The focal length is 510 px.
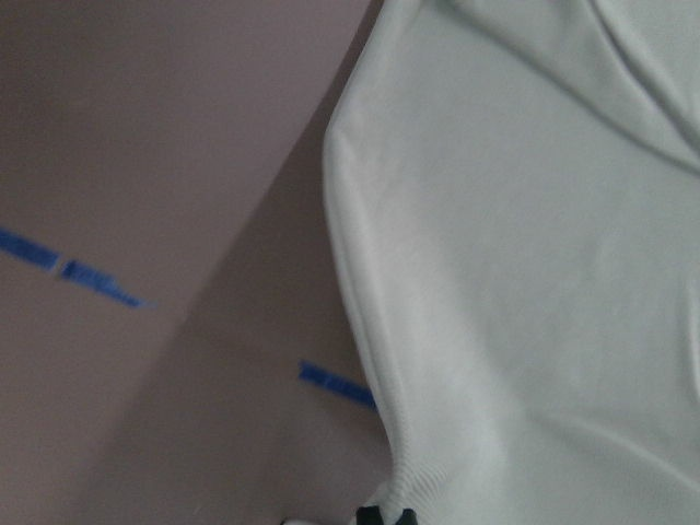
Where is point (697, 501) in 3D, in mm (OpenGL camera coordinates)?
(268, -183, -390)

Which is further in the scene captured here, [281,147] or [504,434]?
[504,434]

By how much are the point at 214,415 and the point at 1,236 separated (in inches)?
5.65

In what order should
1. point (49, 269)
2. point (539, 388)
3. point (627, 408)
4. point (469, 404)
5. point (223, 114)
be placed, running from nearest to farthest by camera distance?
1. point (49, 269)
2. point (223, 114)
3. point (469, 404)
4. point (539, 388)
5. point (627, 408)

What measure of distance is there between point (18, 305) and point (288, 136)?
0.548ft

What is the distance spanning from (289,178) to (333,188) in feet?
0.088

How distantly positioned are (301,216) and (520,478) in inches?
9.07

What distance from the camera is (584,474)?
1.185 feet

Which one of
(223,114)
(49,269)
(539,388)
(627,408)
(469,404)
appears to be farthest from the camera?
(627,408)

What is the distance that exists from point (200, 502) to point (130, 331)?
10.6 cm

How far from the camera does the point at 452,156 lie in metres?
0.326

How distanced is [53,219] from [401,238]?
19.3cm

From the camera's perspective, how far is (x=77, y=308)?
26.5 cm

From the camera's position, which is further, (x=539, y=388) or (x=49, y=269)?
(x=539, y=388)

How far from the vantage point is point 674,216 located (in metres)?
0.385

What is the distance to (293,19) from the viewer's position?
0.290m

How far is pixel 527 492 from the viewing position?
13.67 inches

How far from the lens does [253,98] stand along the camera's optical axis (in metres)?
0.287

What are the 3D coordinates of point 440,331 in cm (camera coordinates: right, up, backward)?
(5.8, -4.3, -32.7)

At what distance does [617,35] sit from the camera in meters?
0.357

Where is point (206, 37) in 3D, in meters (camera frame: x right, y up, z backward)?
(-0.079, 0.124, -0.277)

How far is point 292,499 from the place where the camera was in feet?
1.007

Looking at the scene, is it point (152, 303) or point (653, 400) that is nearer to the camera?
point (152, 303)
